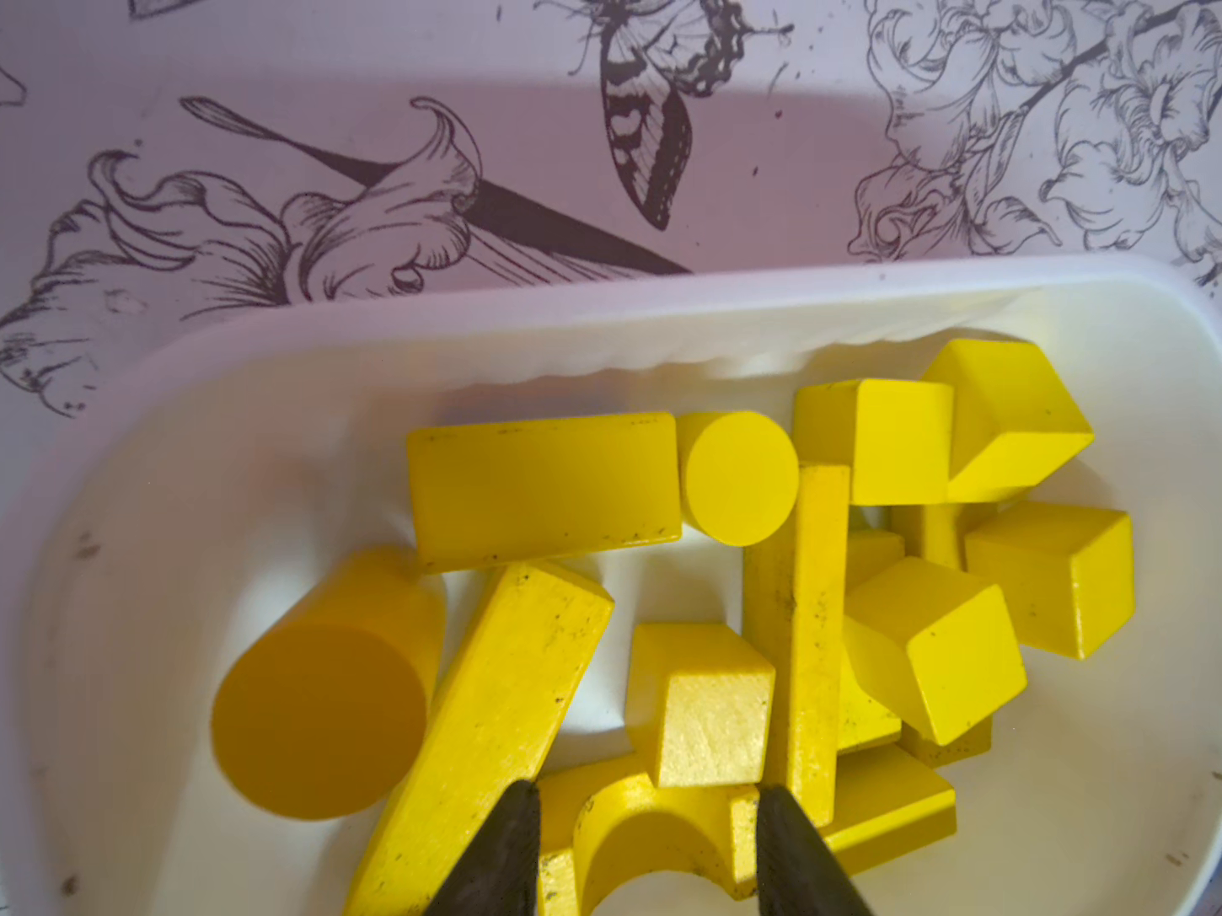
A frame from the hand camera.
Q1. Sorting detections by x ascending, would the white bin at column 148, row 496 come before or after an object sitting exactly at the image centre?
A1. before

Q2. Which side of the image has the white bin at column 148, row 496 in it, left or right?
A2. left

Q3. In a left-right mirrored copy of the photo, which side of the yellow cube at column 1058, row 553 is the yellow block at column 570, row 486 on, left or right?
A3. right

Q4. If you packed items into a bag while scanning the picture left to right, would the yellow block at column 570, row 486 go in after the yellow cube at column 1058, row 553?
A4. no

